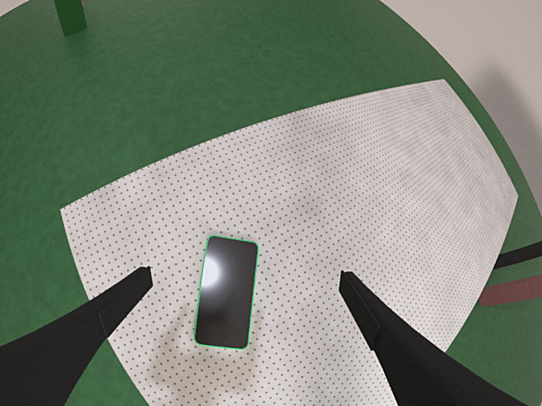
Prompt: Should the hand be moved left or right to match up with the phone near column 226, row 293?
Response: left

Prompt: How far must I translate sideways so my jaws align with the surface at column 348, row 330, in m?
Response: right: 0.131 m

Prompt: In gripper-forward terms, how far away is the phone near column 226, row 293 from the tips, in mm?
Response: approx. 185 mm

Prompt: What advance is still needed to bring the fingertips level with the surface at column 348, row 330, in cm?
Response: approx. 19.7 cm

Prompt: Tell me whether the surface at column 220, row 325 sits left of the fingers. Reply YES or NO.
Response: YES

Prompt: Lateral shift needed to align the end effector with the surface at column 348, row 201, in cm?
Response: right: 14.5 cm

